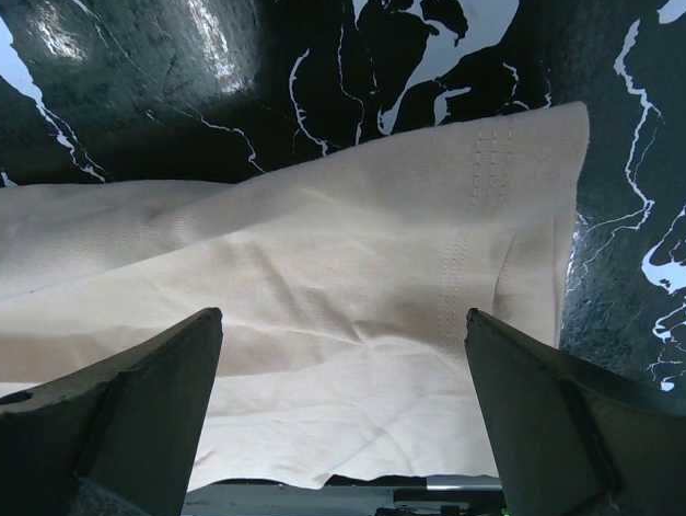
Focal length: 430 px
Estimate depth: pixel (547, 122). About 100 millimeters
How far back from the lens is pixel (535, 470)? About 94 millimeters
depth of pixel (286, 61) About 117 millimeters
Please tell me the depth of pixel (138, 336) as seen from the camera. About 206 millimeters
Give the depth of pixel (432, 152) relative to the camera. About 104 millimeters
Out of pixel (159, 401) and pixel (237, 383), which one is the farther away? Pixel (237, 383)
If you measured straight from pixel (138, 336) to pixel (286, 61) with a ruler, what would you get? About 152 millimeters
